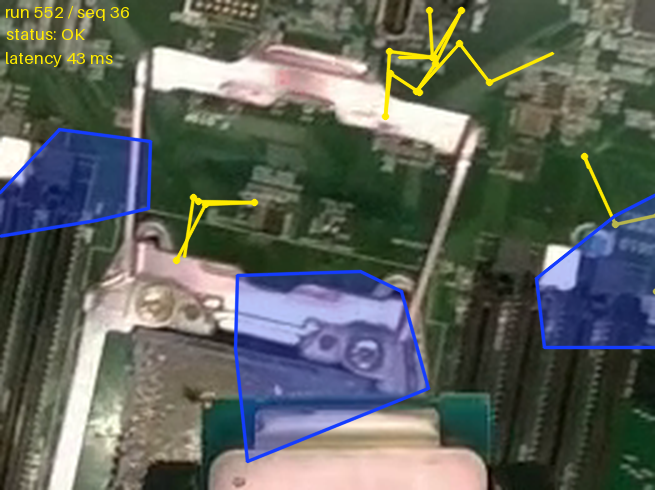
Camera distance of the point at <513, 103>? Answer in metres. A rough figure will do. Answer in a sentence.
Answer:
The camera sees the point at <513, 103> at a depth of 0.22 m.
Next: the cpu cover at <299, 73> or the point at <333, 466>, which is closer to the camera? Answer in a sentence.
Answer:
Weighing the cpu cover at <299, 73> against the point at <333, 466> for camera distance, the nearer is the point at <333, 466>.
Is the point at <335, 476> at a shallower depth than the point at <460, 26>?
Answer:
Yes.
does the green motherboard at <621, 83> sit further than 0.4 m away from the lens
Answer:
No.
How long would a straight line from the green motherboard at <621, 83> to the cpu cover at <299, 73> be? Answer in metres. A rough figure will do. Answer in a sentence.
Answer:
The segment joining the green motherboard at <621, 83> and the cpu cover at <299, 73> has a length of 0.07 m.
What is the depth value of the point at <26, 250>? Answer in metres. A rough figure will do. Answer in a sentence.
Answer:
The point at <26, 250> is at a depth of 0.22 m.
